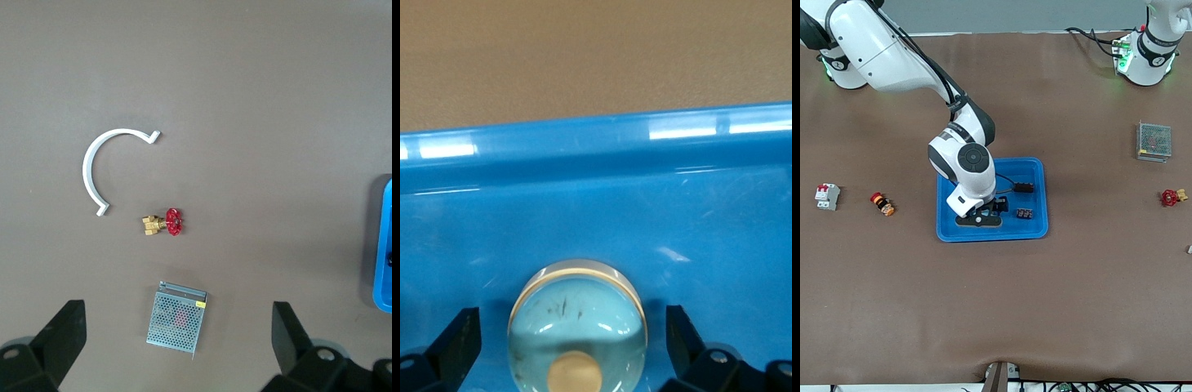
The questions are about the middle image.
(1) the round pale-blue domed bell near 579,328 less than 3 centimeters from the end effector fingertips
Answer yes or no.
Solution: no
